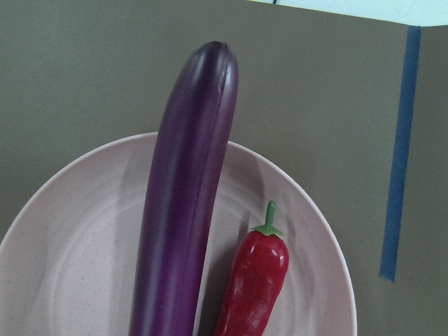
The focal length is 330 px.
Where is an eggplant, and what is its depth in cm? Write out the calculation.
Location: (198, 115)
Edge pixels: (148, 183), (215, 196)
Span in the image = sqrt((215 - 148)^2 + (196 - 183)^2) = 68 px
True span: about 3.7 cm
Depth = focal length * true span / span in the image = 330 * 3.7 / 68 = 18.0 cm
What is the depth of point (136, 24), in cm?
26.8
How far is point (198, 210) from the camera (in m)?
0.170
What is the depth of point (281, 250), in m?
0.200
